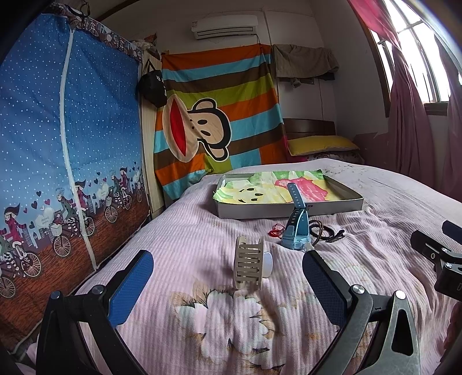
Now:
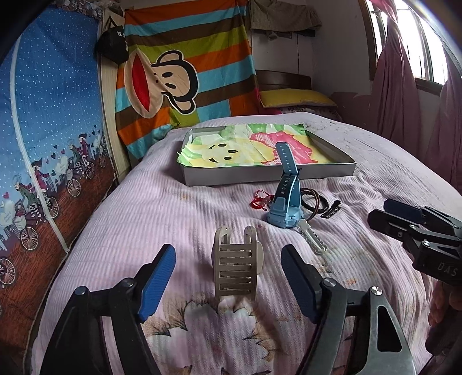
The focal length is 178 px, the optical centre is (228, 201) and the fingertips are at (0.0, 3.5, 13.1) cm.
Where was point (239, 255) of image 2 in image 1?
[252, 252]
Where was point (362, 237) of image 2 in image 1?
[359, 255]
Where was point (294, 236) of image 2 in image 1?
[300, 254]
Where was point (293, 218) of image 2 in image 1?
[300, 241]
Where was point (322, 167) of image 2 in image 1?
[331, 203]
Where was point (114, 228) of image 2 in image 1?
[161, 238]
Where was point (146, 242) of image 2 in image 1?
[186, 249]
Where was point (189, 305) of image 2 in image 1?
[212, 292]
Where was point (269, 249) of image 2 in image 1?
[278, 261]
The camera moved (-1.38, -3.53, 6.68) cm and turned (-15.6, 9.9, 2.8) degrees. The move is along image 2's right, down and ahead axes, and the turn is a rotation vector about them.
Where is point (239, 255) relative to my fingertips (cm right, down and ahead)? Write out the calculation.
Match in image 1: (252, 252)
Lens distortion: small
Corrected for the turn = (252, 252) rotated by (15.6, -9.9, -2.8) degrees = (222, 201)
Parallax in y = 201 - 255 = -54 px
Pixels from centre = 201 - 201 = 0 px
Depth = (focal length * move down - pixels from centre * move ahead) / parallax = (178 * (-3.53) - 0 * 6.68) / (-54) = (-628.34 - 0) / (-54) = -628.34 / (-54) = 11.6 cm
Right of the camera: about 0.7 cm
Down from the camera: about 3.7 cm
From the fingertips = (right, down, depth) - fingertips = (0.7, 3.7, 11.6) - (0.0, 3.5, 13.1) = (0.7, 0.2, -1.5) cm
Between the fingers? yes
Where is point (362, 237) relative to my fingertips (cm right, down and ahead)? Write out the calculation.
Match in image 1: (359, 255)
Lens distortion: large, but it mostly cancels out here
Corrected for the turn = (359, 255) rotated by (15.6, -9.9, -2.8) degrees = (314, 197)
Parallax in x = 314 - 362 = -48 px
Pixels from centre = 314 - 228 = 86 px
Depth = (focal length * move right - pixels from centre * move ahead) / parallax = (178 * (-1.38) - 86 * 6.68) / (-48) = (-245.64 - 574.48) / (-48) = -820.12 / (-48) = 17.1 cm
Right of the camera: about 16.6 cm
Down from the camera: about 4.5 cm
From the fingertips = (right, down, depth) - fingertips = (16.6, 4.5, 17.1) - (0.0, 3.5, 13.1) = (16.6, 1.0, 4.0) cm
Between the fingers? no
